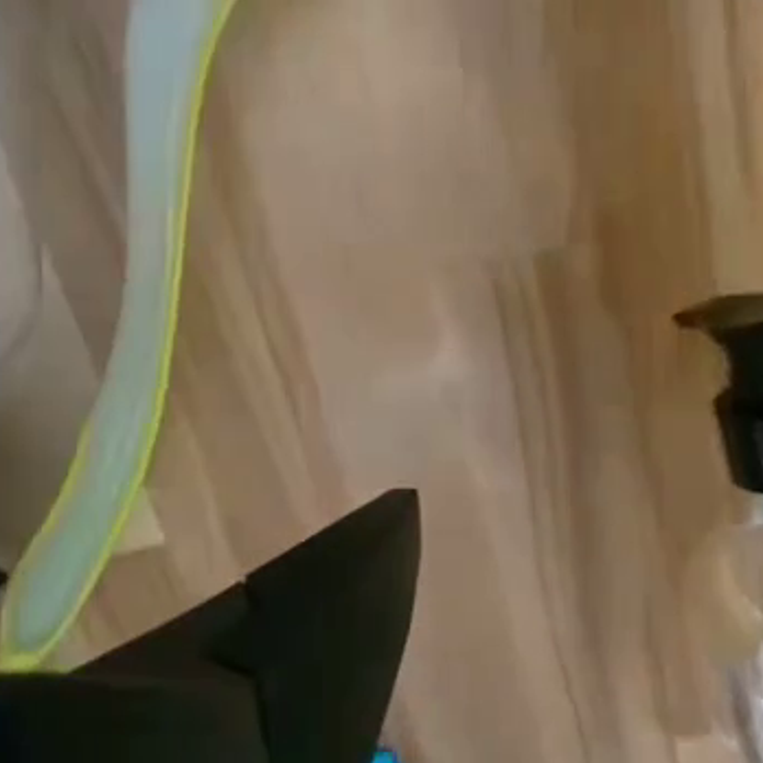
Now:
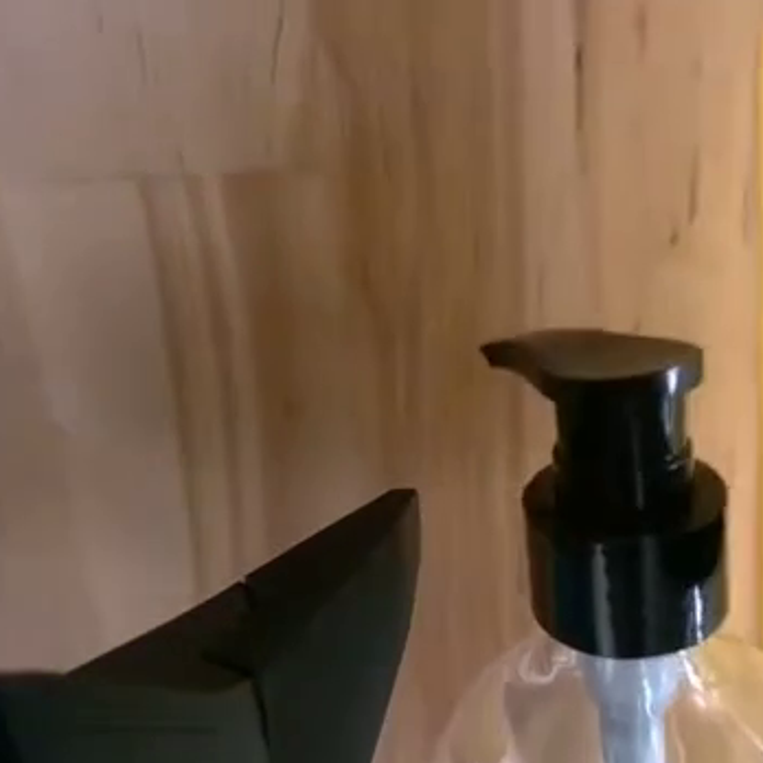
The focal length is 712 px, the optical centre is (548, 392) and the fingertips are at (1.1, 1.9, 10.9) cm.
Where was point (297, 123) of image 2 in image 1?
[568, 218]
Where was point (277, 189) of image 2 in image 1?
[560, 257]
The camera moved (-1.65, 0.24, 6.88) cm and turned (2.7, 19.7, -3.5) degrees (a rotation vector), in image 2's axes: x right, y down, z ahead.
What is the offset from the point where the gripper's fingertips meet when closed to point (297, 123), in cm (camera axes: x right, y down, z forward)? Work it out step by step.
Same point in image 1: (568, 218)
Lens distortion: small
Corrected for the turn = (568, 218) rotated by (-2.7, -19.7, 3.5) degrees = (327, 240)
Shift in y = 240 - 123 = 117 px
Pixels from centre = 240 - 392 = -152 px
Depth = (focal length * move down - pixels from centre * move ahead) / shift = (712 * 0.24 - (-152) * 6.88) / 117 = (170.88 - (-1045.76)) / 117 = 1216.64 / 117 = 10.4 cm
Right of the camera = (x - centre x) * depth / focal length = (297 - 548) * 10.4 / 712 = -3.7 cm
Down from the camera = (y - centre y) * depth / focal length = (123 - 392) * 10.4 / 712 = -3.9 cm
Offset = (right, down, depth) - fingertips = (-3.7, -3.9, 10.4) - (1.1, 1.9, 10.9) = (-4.8, -5.8, -0.5) cm
Is that point where the fingertips would close? no
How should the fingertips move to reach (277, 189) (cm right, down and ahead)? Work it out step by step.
Same point in image 1: (560, 257)
Lens distortion: small
Corrected for the turn = (560, 257) rotated by (-2.7, -19.7, 3.5) degrees = (315, 279)
Shift in y = 279 - 189 = 90 px
Pixels from centre = 279 - 392 = -113 px
Depth = (focal length * move down - pixels from centre * move ahead) / shift = (712 * 0.24 - (-113) * 6.88) / 90 = (170.88 - (-777.44)) / 90 = 948.32 / 90 = 10.5 cm
Right of the camera = (x - centre x) * depth / focal length = (277 - 548) * 10.5 / 712 = -4.0 cm
Down from the camera = (y - centre y) * depth / focal length = (189 - 392) * 10.5 / 712 = -3.0 cm
Offset = (right, down, depth) - fingertips = (-4.0, -3.0, 10.5) - (1.1, 1.9, 10.9) = (-5.1, -4.9, -0.4) cm
Is that point where the fingertips would close? no
